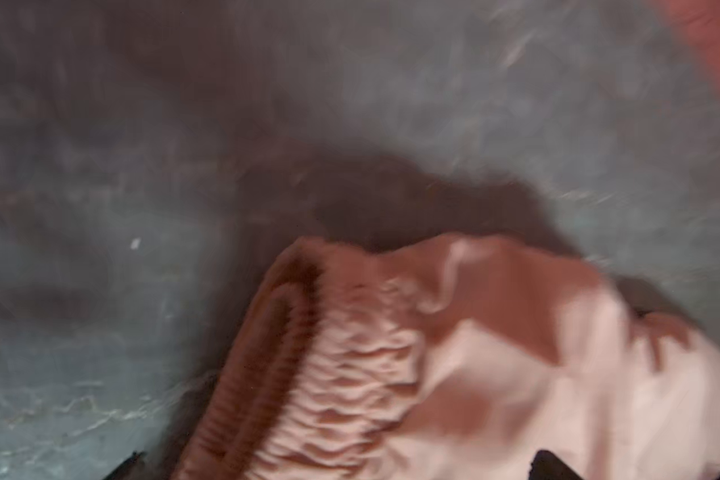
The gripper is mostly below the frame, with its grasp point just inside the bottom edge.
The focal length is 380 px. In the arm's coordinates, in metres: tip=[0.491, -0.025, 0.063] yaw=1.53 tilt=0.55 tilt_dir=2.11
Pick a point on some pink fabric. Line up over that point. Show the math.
Pink fabric: at (417, 364)
Spot straight below the gripper: (303, 430)
Gap right in the image ~ 0.040 m
Gap up in the image ~ 0.012 m
Image right, in the arm's axes = (cos(yaw), sin(yaw)) = (cos(1.53), sin(1.53)) = (0.041, 0.999)
Image up, in the arm's axes = (-sin(yaw), cos(yaw)) = (-0.999, 0.041)
Move = gap right * image right + gap up * image up = 0.040 * (0.041, 0.999) + 0.012 * (-0.999, 0.041) = (-0.010, 0.040) m
Target = tip + move = (0.491, -0.025) + (-0.010, 0.040) = (0.481, 0.015) m
Distance to move = sqrt((-0.010)**2 + 0.040**2) = 0.041 m
Lined up to begin with (within 0.02 m)? 0.041 >= 0.02, so no
